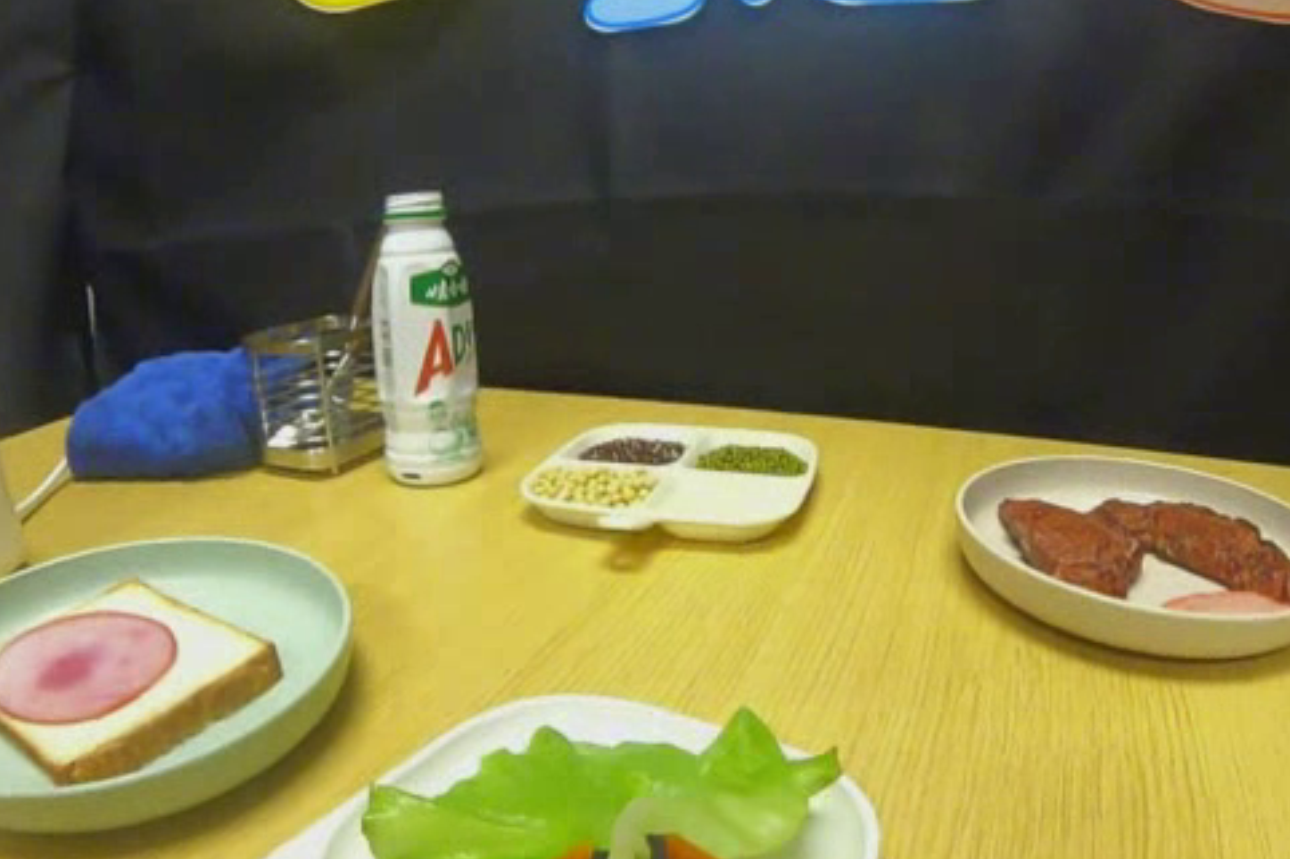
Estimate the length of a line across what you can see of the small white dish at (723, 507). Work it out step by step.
Physical size ≈ 16.6 cm
Edge pixels: (532, 468), (810, 492)
Size in pixels = √((810 - 532)² + (492 - 468)²) = 279 px
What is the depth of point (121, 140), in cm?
97.9
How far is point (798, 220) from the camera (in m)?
0.681
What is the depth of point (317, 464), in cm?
59.0
